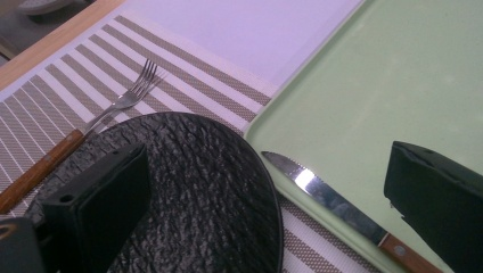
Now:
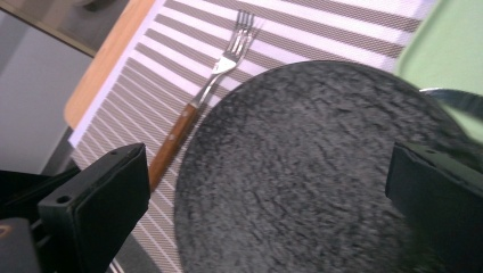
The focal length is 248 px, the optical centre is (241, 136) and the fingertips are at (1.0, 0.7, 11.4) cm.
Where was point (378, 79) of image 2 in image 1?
[230, 136]
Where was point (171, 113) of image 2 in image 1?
[57, 135]
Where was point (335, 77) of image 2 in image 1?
[202, 130]
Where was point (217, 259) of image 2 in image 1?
out of view
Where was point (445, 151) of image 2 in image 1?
[260, 201]
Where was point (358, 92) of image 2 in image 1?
[214, 144]
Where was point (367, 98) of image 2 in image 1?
[219, 150]
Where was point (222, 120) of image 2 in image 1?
[100, 148]
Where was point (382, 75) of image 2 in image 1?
[232, 134]
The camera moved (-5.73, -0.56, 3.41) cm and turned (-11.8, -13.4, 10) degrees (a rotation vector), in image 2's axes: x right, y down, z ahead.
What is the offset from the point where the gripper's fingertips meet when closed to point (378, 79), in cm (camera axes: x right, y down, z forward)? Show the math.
In image 1: (230, 136)
Lens distortion: small
Corrected for the turn = (230, 136) rotated by (11.8, 13.4, -10) degrees = (284, 81)
Disparity in x = 284 − 378 = -94 px
Pixels from centre = 284 − 241 = 43 px
Depth = (focal length × move right − pixels from centre × move ahead) ÷ disparity = (248 × (-5.73) − 43 × 3.41) ÷ (-94) = (-1421.04 − 146.63) ÷ (-94) = -1567.67 ÷ (-94) = 16.7 cm
Right of the camera = (x − centre x) × depth ÷ focal length = (378 − 241) × 16.7 ÷ 248 = 9.2 cm
Down from the camera = (y − centre y) × depth ÷ focal length = (79 − 136) × 16.7 ÷ 248 = -3.8 cm
Offset = (right, down, depth) − fingertips = (9.2, -3.8, 16.7) − (1.0, 0.7, 11.4) = (8.2, -4.5, 5.3) cm
Between the fingers? no
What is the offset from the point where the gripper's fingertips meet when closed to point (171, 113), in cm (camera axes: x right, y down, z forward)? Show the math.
In image 1: (57, 135)
Lens distortion: small
Corrected for the turn = (57, 135) rotated by (11.8, 13.4, -10) degrees = (132, 111)
Disparity in x = 132 − 171 = -39 px
Pixels from centre = 132 − 241 = -109 px
Depth = (focal length × move right − pixels from centre × move ahead) ÷ disparity = (248 × (-5.73) − (-109) × 3.41) ÷ (-39) = (-1421.04 − (-371.69)) ÷ (-39) = -1049.35 ÷ (-39) = 26.9 cm
Right of the camera = (x − centre x) × depth ÷ focal length = (171 − 241) × 26.9 ÷ 248 = -7.6 cm
Down from the camera = (y − centre y) × depth ÷ focal length = (113 − 136) × 26.9 ÷ 248 = -2.5 cm
Offset = (right, down, depth) − fingertips = (-7.6, -2.5, 26.9) − (1.0, 0.7, 11.4) = (-8.6, -3.2, 15.5) cm
Between the fingers? no
